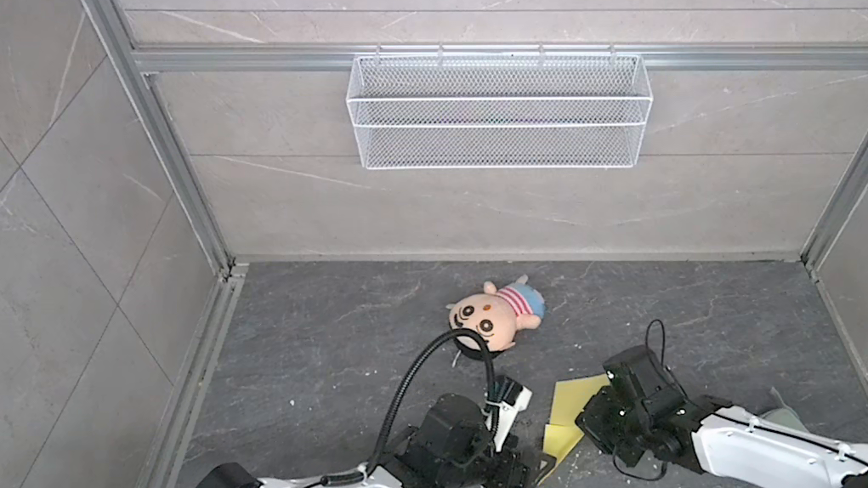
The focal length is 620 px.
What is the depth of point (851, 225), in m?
1.184
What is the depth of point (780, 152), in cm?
109.5
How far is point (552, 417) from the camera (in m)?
0.983
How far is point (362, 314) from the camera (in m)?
1.146
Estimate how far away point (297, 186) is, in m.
1.140
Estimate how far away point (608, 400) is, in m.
0.842
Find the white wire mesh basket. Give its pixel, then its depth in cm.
(557, 121), 95.9 cm
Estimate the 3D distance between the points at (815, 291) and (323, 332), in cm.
97.1
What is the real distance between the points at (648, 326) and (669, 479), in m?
0.298
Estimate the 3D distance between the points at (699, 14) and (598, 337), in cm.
53.6
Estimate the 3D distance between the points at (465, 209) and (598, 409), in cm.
51.3
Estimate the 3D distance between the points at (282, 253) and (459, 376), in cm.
48.4
